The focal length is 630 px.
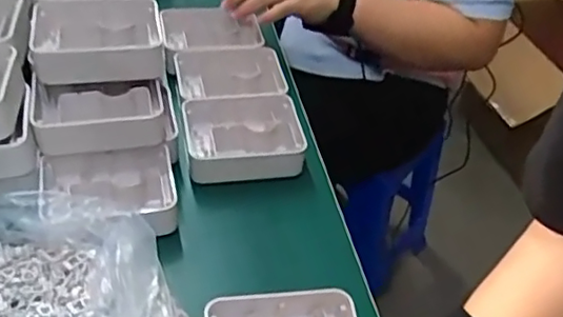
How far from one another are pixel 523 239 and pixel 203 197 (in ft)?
1.139

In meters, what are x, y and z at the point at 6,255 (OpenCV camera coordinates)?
(-0.245, 0.087, 0.556)

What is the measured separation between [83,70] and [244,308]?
0.926 feet

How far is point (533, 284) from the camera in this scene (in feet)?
1.278

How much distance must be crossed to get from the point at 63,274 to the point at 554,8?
5.506 ft

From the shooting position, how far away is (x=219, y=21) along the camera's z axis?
84.8cm

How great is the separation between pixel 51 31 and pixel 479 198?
98.4 cm

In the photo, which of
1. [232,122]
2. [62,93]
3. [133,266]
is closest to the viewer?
[133,266]

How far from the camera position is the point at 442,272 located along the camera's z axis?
1.550m

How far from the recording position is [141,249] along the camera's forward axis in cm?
52.7

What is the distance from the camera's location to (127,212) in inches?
22.75

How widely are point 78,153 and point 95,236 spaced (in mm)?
107

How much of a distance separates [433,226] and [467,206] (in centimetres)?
8.5

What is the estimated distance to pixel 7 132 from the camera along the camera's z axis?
0.554 metres

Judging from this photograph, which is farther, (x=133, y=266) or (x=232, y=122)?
(x=232, y=122)

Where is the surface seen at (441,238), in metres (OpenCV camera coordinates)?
(0.345, 0.175, 1.372)

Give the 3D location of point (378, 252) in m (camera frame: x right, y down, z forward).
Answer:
(0.204, 0.200, 1.340)

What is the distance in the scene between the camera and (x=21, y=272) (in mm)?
552

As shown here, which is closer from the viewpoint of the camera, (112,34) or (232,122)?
(112,34)

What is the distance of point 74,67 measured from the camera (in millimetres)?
619

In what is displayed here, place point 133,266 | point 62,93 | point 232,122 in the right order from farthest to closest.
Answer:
point 232,122 > point 62,93 > point 133,266

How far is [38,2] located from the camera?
669 millimetres

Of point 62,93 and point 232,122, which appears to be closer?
point 62,93
